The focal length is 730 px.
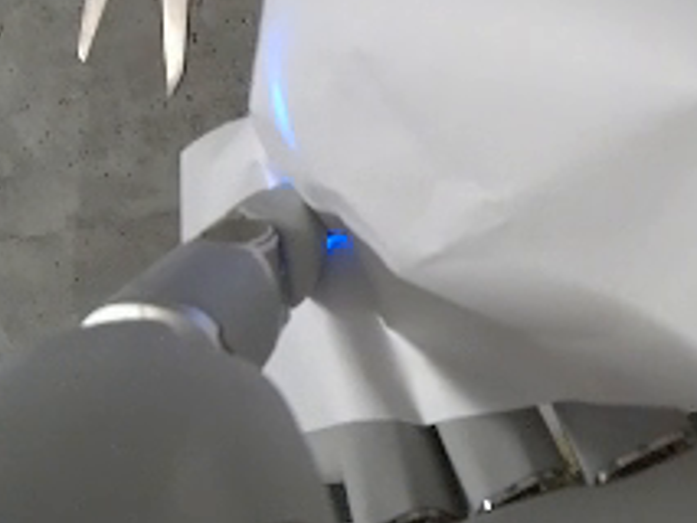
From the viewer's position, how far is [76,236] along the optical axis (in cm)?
98.2

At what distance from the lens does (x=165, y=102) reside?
883 millimetres

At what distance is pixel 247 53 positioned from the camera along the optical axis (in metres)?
0.842

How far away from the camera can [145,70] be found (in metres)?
0.869

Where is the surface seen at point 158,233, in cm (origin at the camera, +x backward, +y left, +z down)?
(-96.0, 23.3, -3.0)

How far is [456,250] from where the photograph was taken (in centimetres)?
9.5

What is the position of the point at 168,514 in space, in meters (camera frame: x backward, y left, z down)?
(-0.051, 0.012, 0.016)

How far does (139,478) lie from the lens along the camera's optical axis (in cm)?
5.3

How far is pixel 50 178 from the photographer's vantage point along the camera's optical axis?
95.1cm

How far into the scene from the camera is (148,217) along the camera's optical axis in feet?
3.130

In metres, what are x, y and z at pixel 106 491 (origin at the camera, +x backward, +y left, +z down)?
(-0.052, 0.016, 0.015)

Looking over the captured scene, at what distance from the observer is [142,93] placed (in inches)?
34.75
